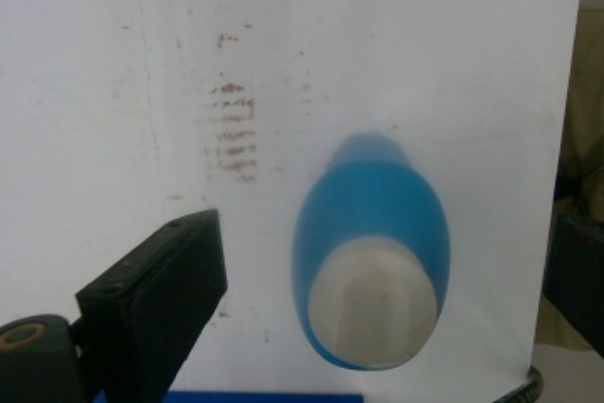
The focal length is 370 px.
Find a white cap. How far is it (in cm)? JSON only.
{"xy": [373, 313], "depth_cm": 8.2}
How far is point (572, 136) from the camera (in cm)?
36.6
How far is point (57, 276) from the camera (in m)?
0.299
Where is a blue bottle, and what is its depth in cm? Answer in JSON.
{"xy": [369, 240], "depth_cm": 9.6}
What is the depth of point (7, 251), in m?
0.295
